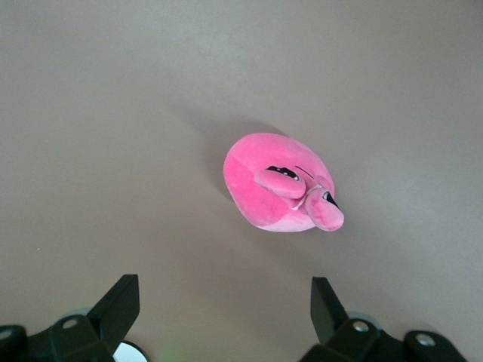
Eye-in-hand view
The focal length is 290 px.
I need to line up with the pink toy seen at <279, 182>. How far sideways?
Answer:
right by 52 mm
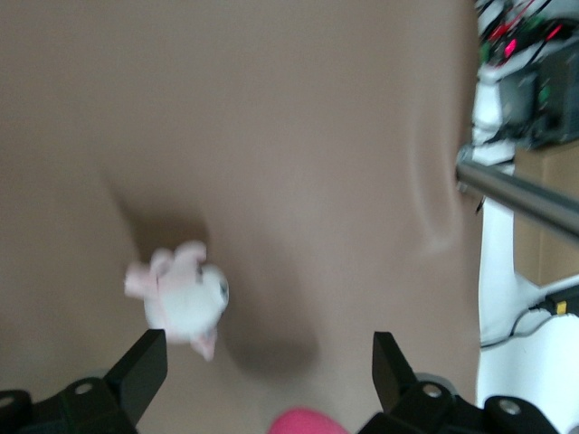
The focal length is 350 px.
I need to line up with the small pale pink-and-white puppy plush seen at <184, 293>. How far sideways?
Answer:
left by 139 mm
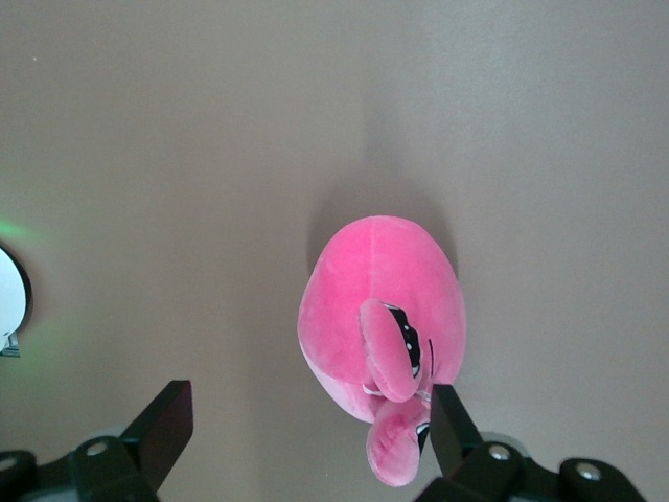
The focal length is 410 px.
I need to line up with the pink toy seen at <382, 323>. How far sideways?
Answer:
right by 37 mm
